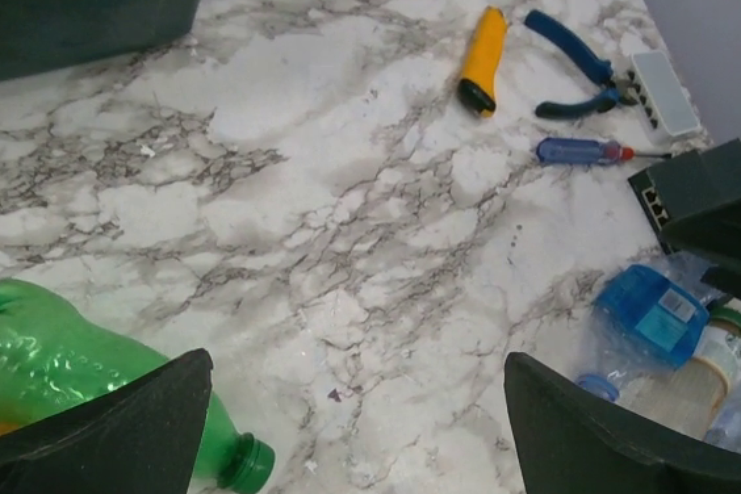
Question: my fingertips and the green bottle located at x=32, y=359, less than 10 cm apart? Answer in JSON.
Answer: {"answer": false}

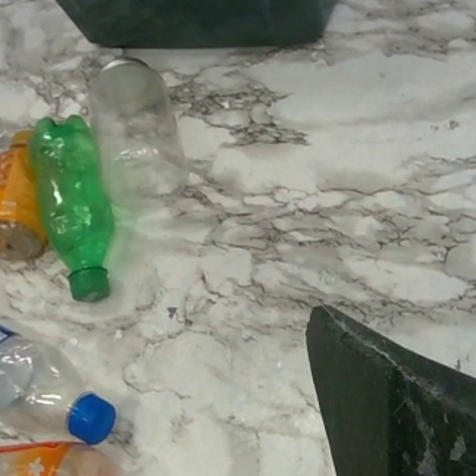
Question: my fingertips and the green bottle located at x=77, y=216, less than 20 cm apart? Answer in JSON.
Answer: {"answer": false}

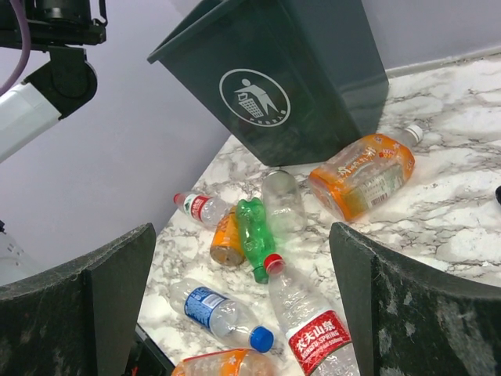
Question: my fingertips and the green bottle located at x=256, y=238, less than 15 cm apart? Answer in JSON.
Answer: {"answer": false}

